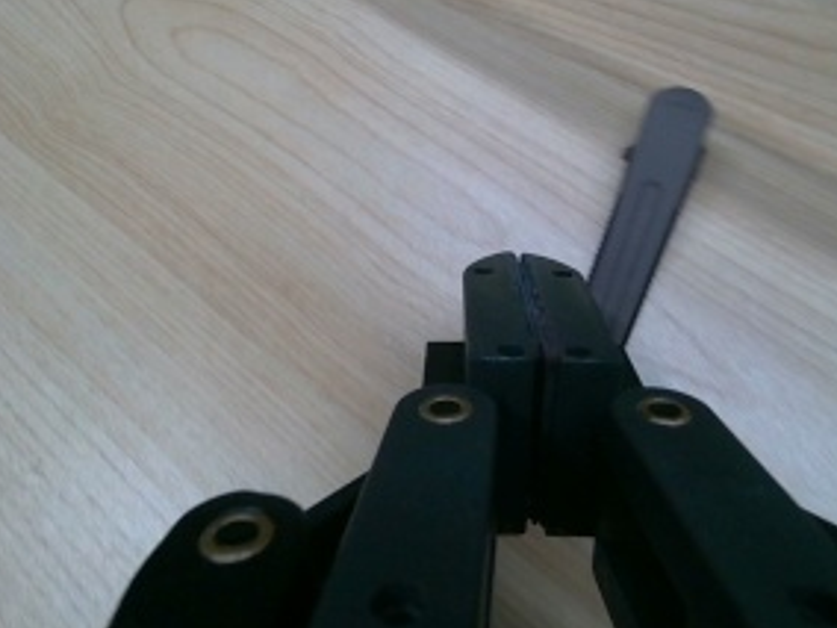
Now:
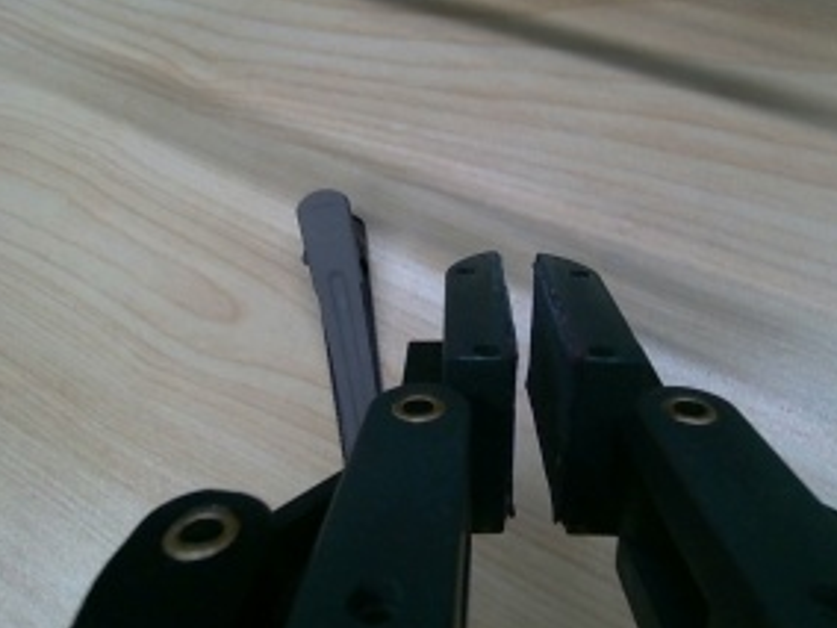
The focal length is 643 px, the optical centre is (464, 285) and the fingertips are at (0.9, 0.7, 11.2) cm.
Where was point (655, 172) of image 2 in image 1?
out of view
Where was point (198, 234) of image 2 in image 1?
[454, 141]
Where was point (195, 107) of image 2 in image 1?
[450, 1]
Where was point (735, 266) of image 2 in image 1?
out of view
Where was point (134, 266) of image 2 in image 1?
[374, 164]
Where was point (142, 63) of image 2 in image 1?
out of view
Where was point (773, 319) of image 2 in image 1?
out of view
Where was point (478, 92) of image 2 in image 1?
[800, 39]
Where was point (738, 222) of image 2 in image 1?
out of view
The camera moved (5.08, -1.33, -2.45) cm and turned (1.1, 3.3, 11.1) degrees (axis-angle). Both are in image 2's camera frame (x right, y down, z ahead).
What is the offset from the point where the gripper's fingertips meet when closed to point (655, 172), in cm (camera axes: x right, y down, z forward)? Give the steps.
In image 1: out of view, so can't triangulate
Estimated depth ~ 15.2 cm
Right of the camera = (x - centre x) * depth / focal length = (655 - 464) * 15.2 / 643 = 4.5 cm
Down from the camera = (y - centre y) * depth / focal length = (172 - 285) * 15.2 / 643 = -2.7 cm
From the fingertips = (right, down, depth) - fingertips = (4.5, -2.7, 15.2) - (0.9, 0.7, 11.2) = (3.6, -3.4, 4.0) cm
If I closed now, would that point be between the fingertips? no
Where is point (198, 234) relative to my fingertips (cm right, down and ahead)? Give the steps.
In image 1: (454, 141)
Lens distortion: small
Without the rotation = (454, 141) rotated by (-1.1, -3.3, -11.1) degrees = (391, 162)
Shift in x = 391 - 198 = 193 px
Pixels from centre = 391 - 464 = -73 px
Depth = (focal length * move right - pixels from centre * move ahead) / shift = (643 * 5.08 - (-73) * (-2.45)) / 193 = (3266.44 - 178.85) / 193 = 3087.59 / 193 = 16.0 cm
Right of the camera = (x - centre x) * depth / focal length = (198 - 464) * 16.0 / 643 = -6.6 cm
Down from the camera = (y - centre y) * depth / focal length = (234 - 285) * 16.0 / 643 = -1.3 cm
From the fingertips = (right, down, depth) - fingertips = (-6.6, -1.3, 16.0) - (0.9, 0.7, 11.2) = (-7.5, -2.0, 4.8) cm
If I closed now, would that point be between the fingertips? no
